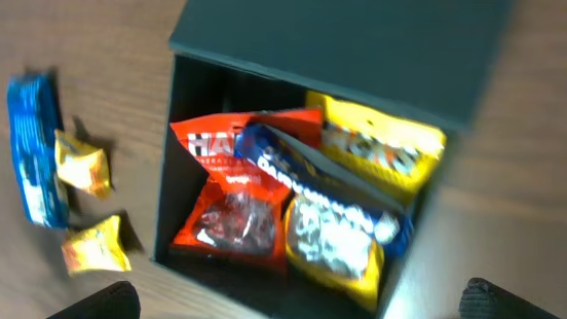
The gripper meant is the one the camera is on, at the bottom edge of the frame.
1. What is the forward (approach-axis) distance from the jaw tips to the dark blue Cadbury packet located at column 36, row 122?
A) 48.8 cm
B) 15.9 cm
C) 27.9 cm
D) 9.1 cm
C
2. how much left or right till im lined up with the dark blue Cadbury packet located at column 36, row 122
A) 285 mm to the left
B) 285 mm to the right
A
